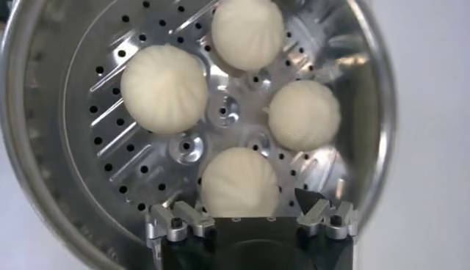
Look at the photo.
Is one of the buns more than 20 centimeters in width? No
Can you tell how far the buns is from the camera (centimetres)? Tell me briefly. 18.3 centimeters, roughly.
